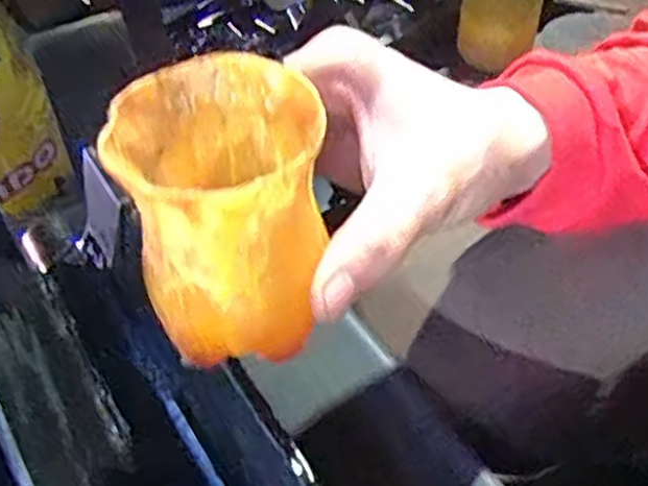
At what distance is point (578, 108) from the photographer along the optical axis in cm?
29.3

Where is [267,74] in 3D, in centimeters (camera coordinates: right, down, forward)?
(-1.6, -4.9, 22.2)

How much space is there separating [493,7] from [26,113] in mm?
427

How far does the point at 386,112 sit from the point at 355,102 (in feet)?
0.036

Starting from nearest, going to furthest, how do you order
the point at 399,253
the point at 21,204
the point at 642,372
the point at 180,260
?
1. the point at 180,260
2. the point at 399,253
3. the point at 642,372
4. the point at 21,204

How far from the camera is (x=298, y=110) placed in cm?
22.0

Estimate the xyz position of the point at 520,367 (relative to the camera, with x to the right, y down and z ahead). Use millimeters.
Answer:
(92, 58, 352)

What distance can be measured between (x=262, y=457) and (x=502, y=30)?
452 mm

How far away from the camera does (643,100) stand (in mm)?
319

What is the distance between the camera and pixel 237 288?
21.3 cm

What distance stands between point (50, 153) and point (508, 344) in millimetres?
557

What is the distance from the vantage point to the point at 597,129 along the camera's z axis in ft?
0.979

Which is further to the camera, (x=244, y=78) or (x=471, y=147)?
(x=471, y=147)

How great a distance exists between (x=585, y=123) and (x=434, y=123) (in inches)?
2.92

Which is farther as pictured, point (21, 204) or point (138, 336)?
point (21, 204)

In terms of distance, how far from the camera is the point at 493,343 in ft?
1.160

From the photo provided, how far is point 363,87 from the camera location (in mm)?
254

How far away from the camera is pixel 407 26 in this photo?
0.881m

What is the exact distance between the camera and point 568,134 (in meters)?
0.290

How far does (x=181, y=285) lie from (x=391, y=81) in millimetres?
100

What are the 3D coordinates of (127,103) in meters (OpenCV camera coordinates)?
(-0.054, -0.038, 0.212)

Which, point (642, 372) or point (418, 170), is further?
point (642, 372)

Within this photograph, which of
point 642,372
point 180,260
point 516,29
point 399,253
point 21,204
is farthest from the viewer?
point 21,204
